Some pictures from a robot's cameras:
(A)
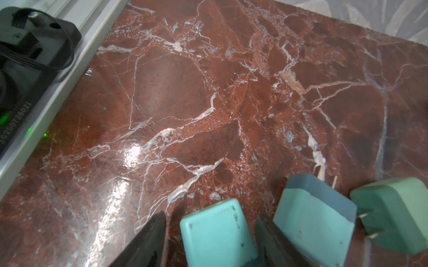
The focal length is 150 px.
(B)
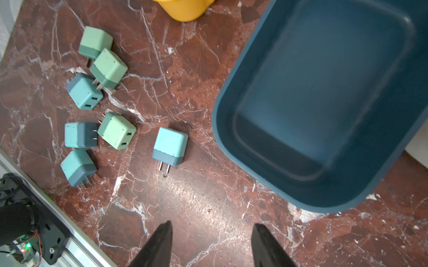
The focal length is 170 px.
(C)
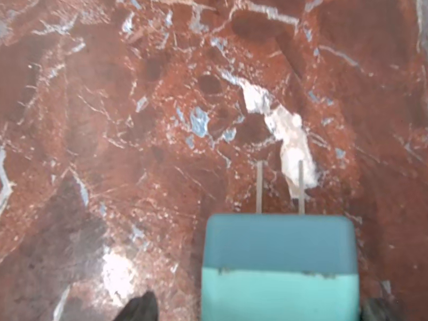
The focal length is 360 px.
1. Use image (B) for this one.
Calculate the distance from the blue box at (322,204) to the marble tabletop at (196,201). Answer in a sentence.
The real-world distance between the blue box at (322,204) and the marble tabletop at (196,201) is approximately 165 mm.
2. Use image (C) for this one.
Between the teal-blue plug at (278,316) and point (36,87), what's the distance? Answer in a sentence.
The Euclidean distance from the teal-blue plug at (278,316) to point (36,87) measures 132 mm.
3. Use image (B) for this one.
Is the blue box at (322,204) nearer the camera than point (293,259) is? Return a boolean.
True
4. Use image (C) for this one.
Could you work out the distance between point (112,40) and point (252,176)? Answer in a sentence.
The straight-line distance between point (112,40) and point (252,176) is 84 mm.
